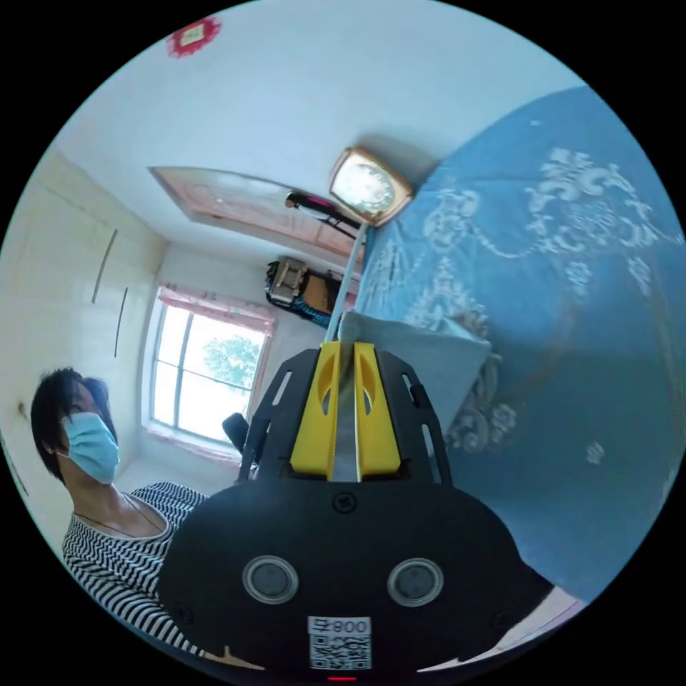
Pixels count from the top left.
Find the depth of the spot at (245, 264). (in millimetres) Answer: About 3679 mm
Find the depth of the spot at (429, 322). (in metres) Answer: About 0.667 m
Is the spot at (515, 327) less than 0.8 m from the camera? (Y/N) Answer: Y
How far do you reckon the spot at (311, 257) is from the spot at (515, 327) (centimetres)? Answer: About 297.8 cm
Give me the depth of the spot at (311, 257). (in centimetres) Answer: About 286.1 cm
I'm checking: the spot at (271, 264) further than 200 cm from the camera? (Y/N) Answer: Y
